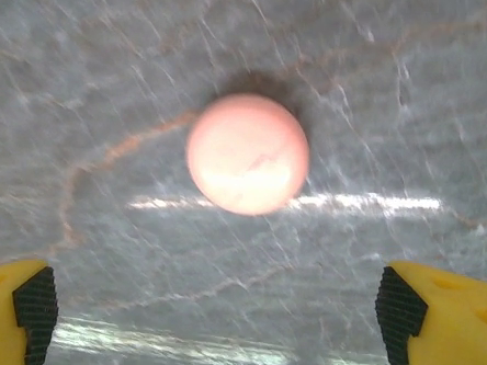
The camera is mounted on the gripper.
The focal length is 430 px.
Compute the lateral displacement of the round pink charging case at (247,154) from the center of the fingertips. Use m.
Roughly 0.012 meters to the right for the round pink charging case at (247,154).
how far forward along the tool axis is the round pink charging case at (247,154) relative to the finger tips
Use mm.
Estimated 74 millimeters.
